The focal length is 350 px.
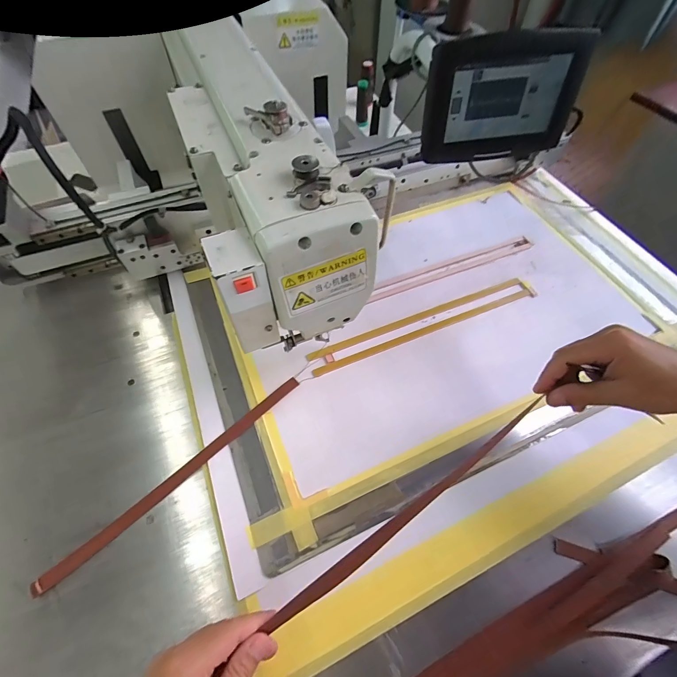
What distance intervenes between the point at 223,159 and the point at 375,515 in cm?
42.8

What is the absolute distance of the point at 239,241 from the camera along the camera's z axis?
0.303 meters

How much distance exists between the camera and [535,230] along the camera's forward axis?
0.687 metres

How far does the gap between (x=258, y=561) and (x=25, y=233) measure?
1.752 feet

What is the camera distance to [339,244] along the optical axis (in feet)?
1.011

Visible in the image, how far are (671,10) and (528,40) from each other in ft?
4.611

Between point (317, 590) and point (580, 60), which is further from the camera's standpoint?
point (580, 60)

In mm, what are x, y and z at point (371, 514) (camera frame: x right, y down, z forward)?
(39, 207, 406)

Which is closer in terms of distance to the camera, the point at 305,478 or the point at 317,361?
the point at 305,478

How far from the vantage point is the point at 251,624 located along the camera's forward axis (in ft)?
0.964

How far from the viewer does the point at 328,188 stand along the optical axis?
0.314m

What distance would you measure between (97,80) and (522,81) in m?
0.679

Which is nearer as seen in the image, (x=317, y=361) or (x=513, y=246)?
(x=317, y=361)

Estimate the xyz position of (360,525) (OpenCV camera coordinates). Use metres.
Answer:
(0.025, 0.218, 0.401)

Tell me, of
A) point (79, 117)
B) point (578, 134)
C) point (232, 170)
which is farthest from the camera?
point (578, 134)

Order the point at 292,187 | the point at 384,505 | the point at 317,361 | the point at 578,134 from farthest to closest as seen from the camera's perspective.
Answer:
the point at 578,134
the point at 317,361
the point at 384,505
the point at 292,187

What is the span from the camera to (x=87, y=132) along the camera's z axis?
0.633 meters

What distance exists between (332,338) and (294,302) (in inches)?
7.44

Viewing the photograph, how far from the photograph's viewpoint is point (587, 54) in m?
0.432

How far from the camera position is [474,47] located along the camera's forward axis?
1.305 feet

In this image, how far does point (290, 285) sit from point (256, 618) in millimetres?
293

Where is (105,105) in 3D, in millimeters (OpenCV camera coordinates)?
(-420, -421, 623)

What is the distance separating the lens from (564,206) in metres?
0.705
